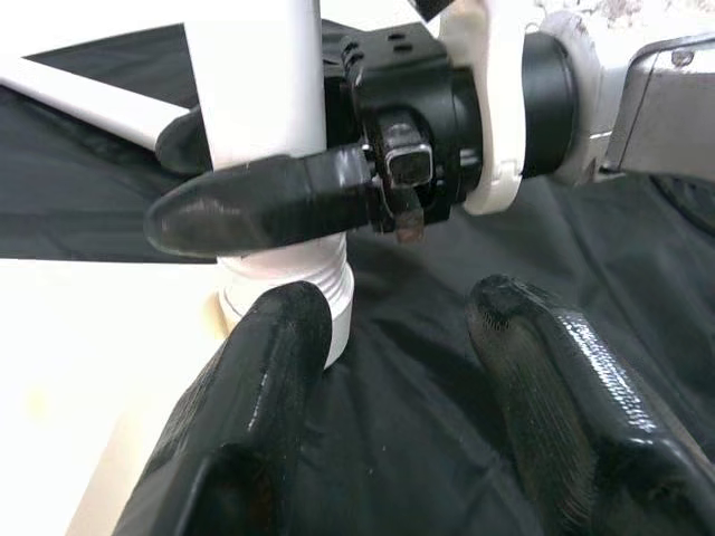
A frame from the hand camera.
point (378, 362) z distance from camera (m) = 0.202
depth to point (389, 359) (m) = 0.204
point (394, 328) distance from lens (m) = 0.216
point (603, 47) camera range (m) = 0.120
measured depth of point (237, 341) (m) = 0.071
